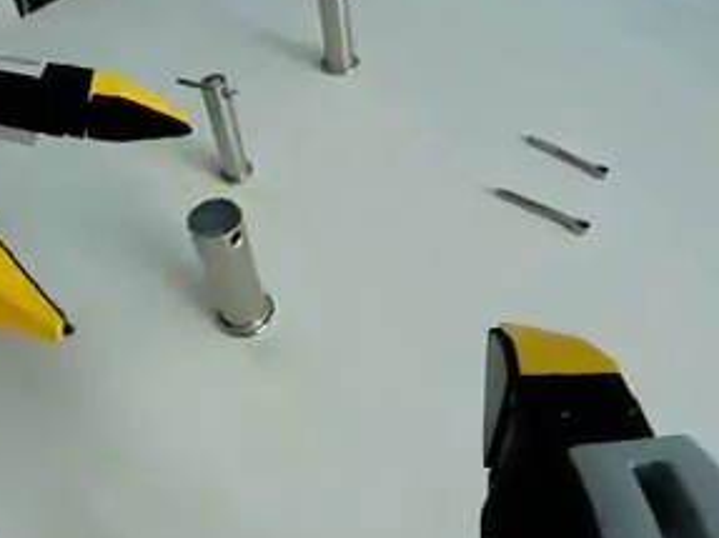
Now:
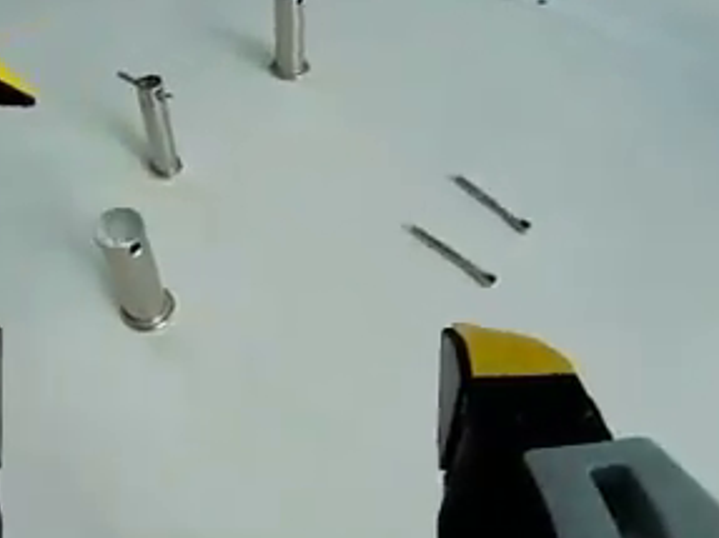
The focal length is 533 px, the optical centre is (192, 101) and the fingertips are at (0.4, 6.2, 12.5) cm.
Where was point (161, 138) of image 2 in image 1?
[229, 142]
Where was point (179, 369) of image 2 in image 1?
[281, 369]
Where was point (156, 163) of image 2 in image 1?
[226, 170]
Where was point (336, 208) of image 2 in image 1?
[416, 184]
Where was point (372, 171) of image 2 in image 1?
[442, 144]
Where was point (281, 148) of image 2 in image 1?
[349, 137]
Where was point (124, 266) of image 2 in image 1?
[221, 262]
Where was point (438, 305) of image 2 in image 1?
[537, 259]
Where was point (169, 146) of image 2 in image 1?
[237, 149]
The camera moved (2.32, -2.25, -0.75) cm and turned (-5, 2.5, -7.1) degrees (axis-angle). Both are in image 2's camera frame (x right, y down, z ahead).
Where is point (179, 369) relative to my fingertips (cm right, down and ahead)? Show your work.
In image 1: (281, 369)
Lens distortion: too large to triangulate
Depth by eye ≈ 20.7 cm
Right of the camera ≈ -0.6 cm
Down from the camera ≈ 11.4 cm
Offset = (right, down, depth) - fingertips = (-0.6, 11.4, 20.7) - (0.4, 6.2, 12.5) = (-1.0, 5.2, 8.2) cm
Between the fingers? no
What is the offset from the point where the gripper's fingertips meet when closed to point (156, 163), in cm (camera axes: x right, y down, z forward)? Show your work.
In image 1: (226, 170)
Lens distortion: small
Corrected for the turn = (226, 170) rotated by (5, -2.5, 7.1) degrees = (197, 125)
Parallax in x = 197 - 156 = 41 px
Pixels from centre = 197 - 192 = 5 px
Depth = (focal length × move right - pixels from centre × move ahead) / parallax = (533 × 2.32 - 5 × (-0.75)) / 41 = (1236.56 - (-3.75)) / 41 = 1240.31 / 41 = 30.3 cm
Right of the camera = (x - centre x) × depth / focal length = (156 - 192) × 30.3 / 533 = -2.0 cm
Down from the camera = (y - centre y) × depth / focal length = (163 - 101) × 30.3 / 533 = 3.5 cm
Offset = (right, down, depth) - fingertips = (-2.0, 3.5, 30.3) - (0.4, 6.2, 12.5) = (-2.4, -2.7, 17.8) cm
Between the fingers? no
